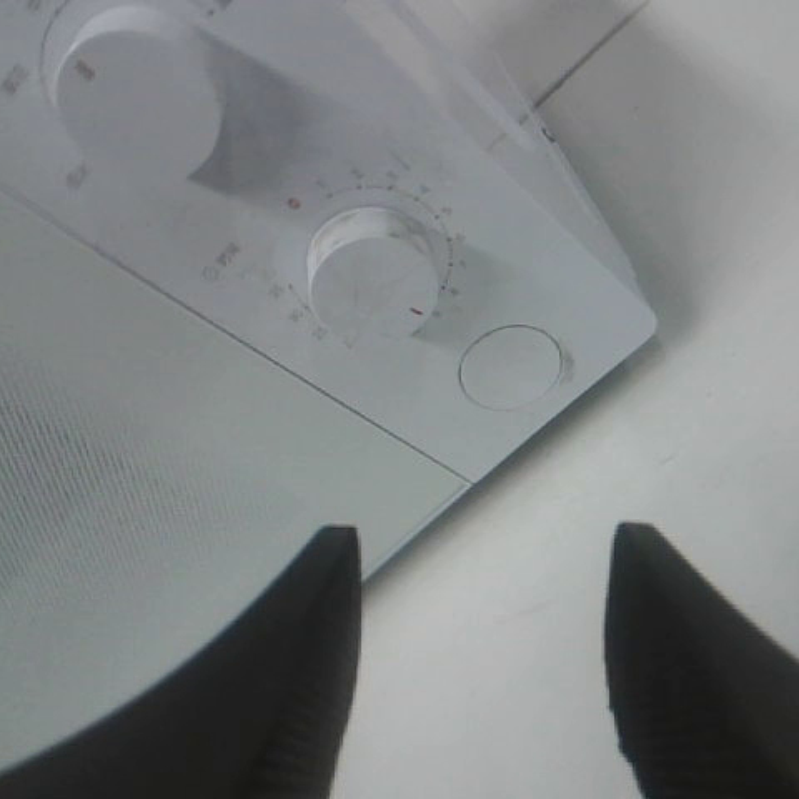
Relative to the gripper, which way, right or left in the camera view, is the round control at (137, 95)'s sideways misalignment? left
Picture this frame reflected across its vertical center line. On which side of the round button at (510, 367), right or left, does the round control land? right
